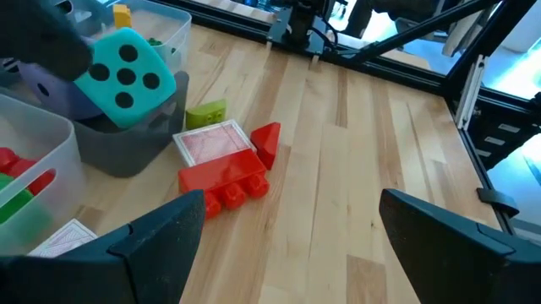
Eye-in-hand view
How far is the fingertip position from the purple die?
Approximately 13.5 in.
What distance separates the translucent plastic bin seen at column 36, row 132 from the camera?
Approximately 11.1 in.
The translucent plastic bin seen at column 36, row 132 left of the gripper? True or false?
True.
